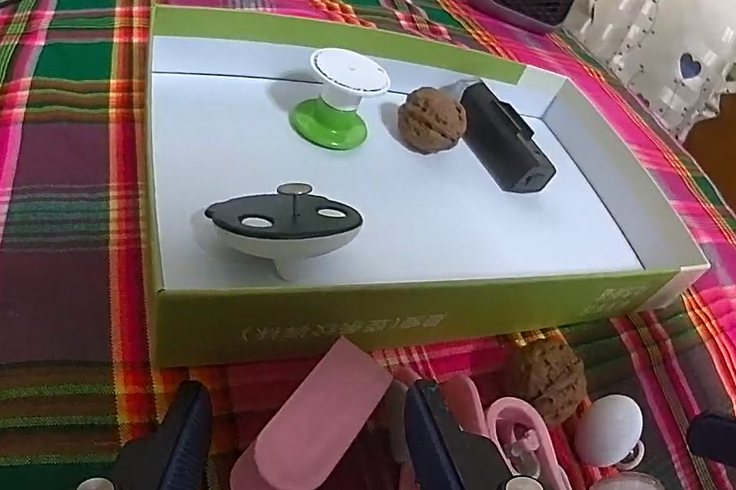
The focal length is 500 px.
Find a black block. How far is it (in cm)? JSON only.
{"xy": [503, 135], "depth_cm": 22.1}
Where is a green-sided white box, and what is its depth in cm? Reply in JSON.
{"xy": [413, 314], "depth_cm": 13.4}
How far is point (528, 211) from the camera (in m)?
0.219
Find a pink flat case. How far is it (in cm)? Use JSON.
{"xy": [315, 429], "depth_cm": 10.6}
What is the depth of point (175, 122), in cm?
19.1
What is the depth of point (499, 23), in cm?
41.0
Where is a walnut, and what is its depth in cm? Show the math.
Position in the image: (430, 118)
Opposite edges: (396, 120), (466, 120)
Size in the image = 466 - 396 = 70 px
True size ≈ 3.1 cm
Depth = focal length · true size / size in the image = 500 · 3.1 / 70 = 22.1 cm
